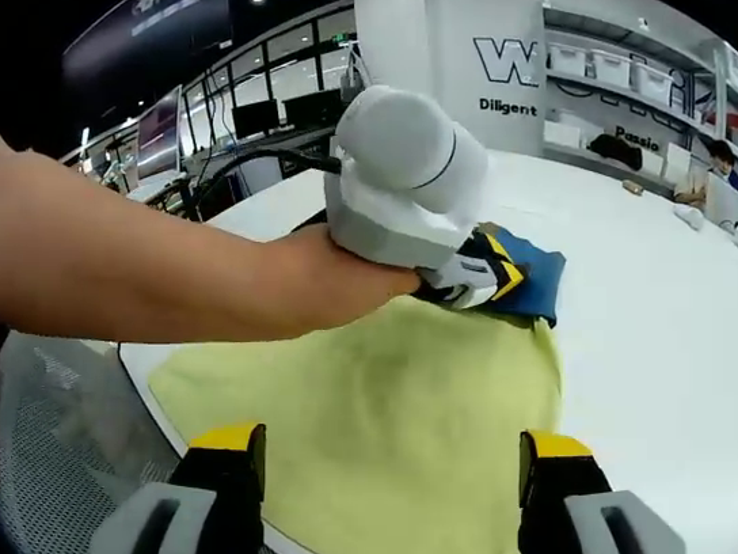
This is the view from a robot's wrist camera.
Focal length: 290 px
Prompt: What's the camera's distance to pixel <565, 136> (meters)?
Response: ~1.450 m

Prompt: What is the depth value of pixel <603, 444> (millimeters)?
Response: ~128 mm

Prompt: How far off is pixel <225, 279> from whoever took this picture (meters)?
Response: ~0.109 m

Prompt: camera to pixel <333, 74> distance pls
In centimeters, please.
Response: ~307.7 cm

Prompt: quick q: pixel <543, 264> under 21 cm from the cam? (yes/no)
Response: No

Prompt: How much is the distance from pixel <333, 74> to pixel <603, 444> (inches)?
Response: ~162.6 in

